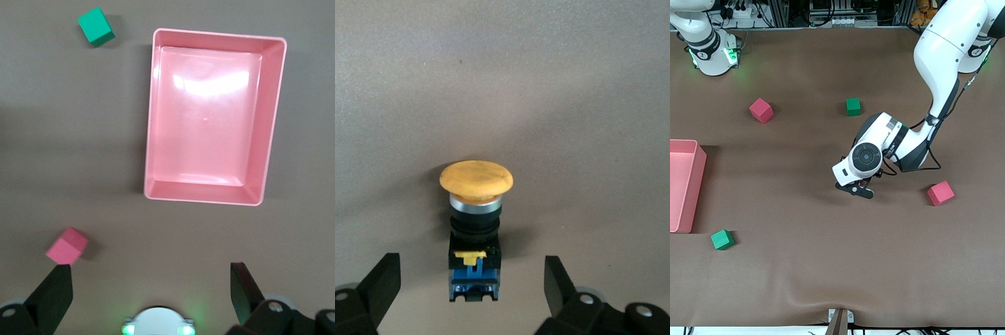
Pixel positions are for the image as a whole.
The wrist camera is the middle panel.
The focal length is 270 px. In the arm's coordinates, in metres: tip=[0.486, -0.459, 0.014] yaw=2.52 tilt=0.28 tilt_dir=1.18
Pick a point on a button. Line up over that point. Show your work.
Button: at (475, 223)
Spot straight below the gripper: (472, 272)
Error right in the picture ≈ 0.002 m
Error up in the picture ≈ 0.040 m
Picture right, in the arm's axes = (cos(yaw), sin(yaw)) = (cos(2.52), sin(2.52)) = (-0.813, 0.582)
Picture up, in the arm's axes = (-sin(yaw), cos(yaw)) = (-0.582, -0.813)
Move = error right × picture right + error up × picture up = 0.002 × (-0.813, 0.582) + 0.040 × (-0.582, -0.813) = (-0.025, -0.031) m
New position = tip + move = (0.486, -0.459) + (-0.025, -0.031) = (0.461, -0.490) m
Length of the move = √((-0.025)² + (-0.031)²) = 0.040 m
Already lined up (within 0.02 m)? 0.040 ≥ 0.02, so no
